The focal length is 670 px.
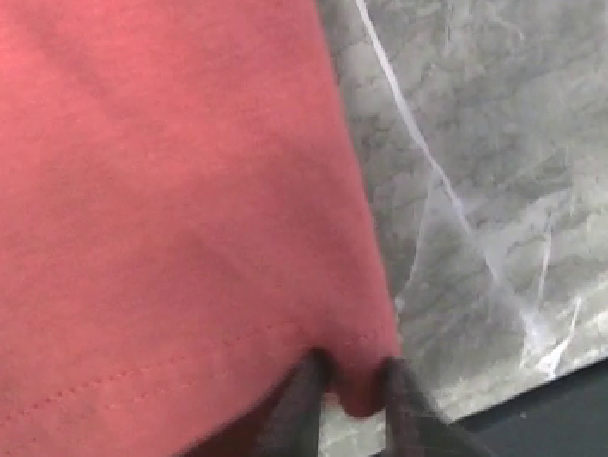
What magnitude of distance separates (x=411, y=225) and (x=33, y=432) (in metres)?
0.09

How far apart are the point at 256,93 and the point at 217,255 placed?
33mm

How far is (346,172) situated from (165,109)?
0.116ft

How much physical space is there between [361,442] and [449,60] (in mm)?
92

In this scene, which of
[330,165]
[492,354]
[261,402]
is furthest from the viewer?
[492,354]

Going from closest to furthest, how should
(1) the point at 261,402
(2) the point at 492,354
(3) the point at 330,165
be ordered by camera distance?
(1) the point at 261,402 < (3) the point at 330,165 < (2) the point at 492,354

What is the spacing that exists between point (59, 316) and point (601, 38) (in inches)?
4.81

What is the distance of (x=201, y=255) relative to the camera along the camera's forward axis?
13.6 cm

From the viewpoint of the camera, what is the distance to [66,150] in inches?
4.93

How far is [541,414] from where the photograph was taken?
167 mm

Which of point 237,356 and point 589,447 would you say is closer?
point 237,356

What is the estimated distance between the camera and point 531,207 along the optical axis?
0.480ft

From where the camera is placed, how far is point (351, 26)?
0.13m

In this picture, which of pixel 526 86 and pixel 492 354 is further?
pixel 492 354

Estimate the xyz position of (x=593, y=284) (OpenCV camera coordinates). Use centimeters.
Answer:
(7.0, 1.3, 15.6)

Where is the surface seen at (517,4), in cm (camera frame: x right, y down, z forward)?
(4.1, -4.3, 13.0)

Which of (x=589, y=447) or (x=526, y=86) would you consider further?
(x=589, y=447)

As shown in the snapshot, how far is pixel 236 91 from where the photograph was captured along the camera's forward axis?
0.12 m

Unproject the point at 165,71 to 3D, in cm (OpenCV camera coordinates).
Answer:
(-2.4, -2.7, 12.3)

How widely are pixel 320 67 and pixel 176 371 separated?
0.07m

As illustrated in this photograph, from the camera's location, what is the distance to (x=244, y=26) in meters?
0.12

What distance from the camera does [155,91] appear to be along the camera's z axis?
0.406 ft

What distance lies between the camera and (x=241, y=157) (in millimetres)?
130
